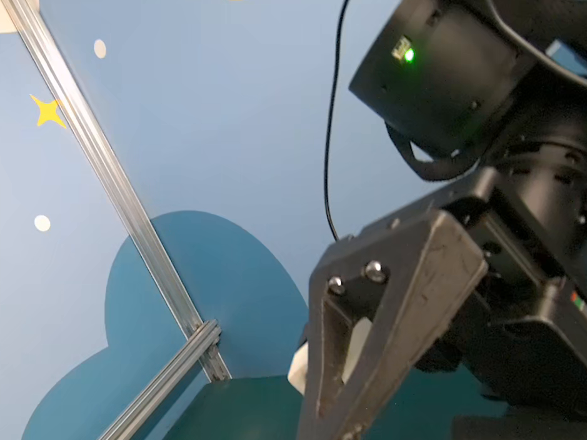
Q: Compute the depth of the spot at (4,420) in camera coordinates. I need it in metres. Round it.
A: It's roughly 0.48 m from the lens.
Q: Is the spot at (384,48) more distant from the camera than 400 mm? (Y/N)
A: N
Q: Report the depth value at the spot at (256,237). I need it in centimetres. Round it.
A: I'd say 65 cm.
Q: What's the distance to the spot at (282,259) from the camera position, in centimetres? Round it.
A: Roughly 65 cm.
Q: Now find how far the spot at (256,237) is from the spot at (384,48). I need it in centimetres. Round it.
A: ~48 cm
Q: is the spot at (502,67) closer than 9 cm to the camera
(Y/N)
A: N
